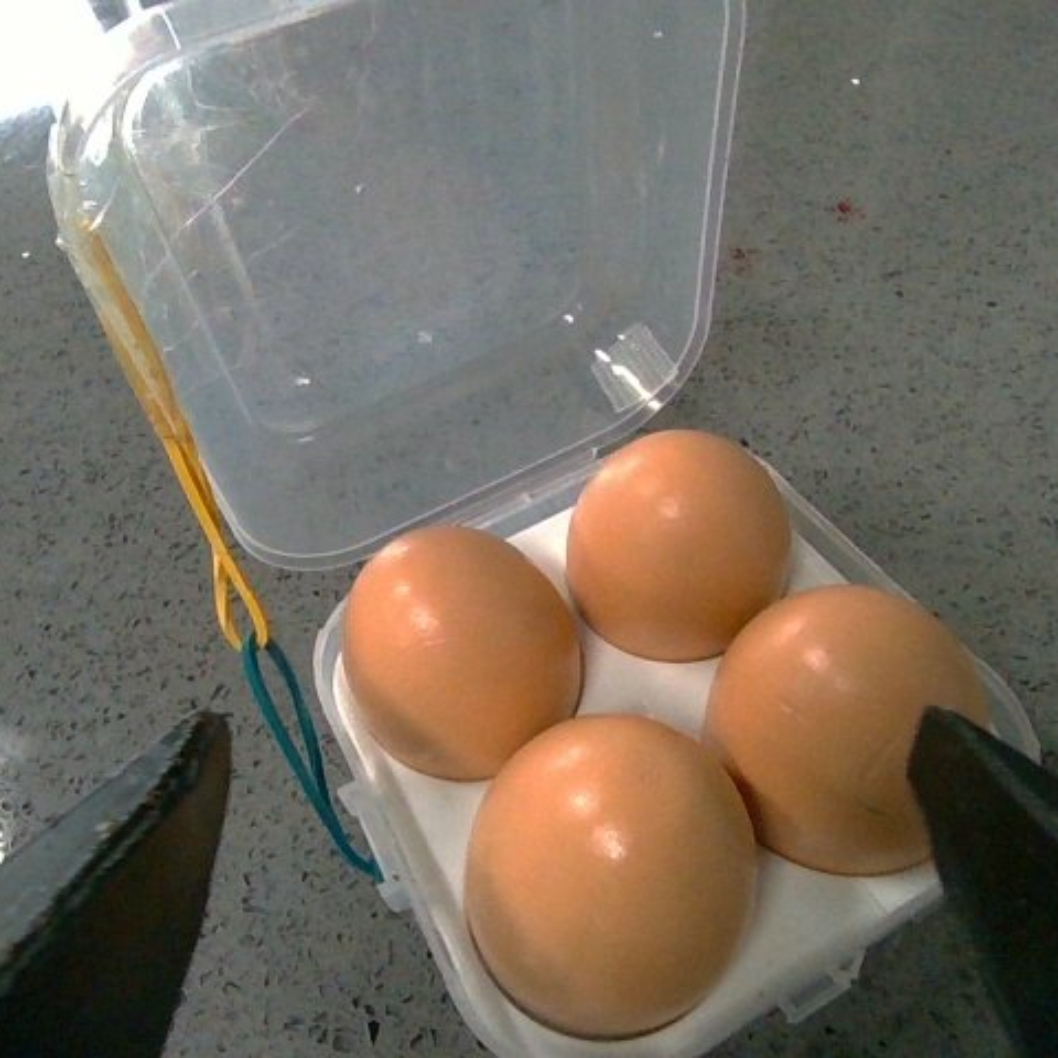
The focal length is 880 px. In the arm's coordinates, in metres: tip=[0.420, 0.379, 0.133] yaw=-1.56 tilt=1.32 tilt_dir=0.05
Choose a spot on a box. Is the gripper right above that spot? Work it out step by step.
Box: pixel (776, 968)
Going straight down, the gripper lands at: (562, 804)
Error right in the picture ≈ 0.027 m
Error up in the picture ≈ -0.011 m
Picture right, in the arm's axes = (cos(yaw), sin(yaw)) = (cos(-1.56), sin(-1.56)) = (0.011, -1.000)
Picture up, in the arm's axes = (-sin(yaw), cos(yaw)) = (1.000, 0.011)
Move = error right × picture right + error up × picture up = 0.027 × (0.011, -1.000) + (-0.011) × (1.000, 0.011) = (-0.011, -0.027) m
Target = tip + move = (0.420, 0.379) + (-0.011, -0.027) = (0.409, 0.352) m
Distance to move = √((-0.011)² + (-0.027)²) = 0.029 m
Lined up (within 0.02 m)? 0.029 ≥ 0.02, so no
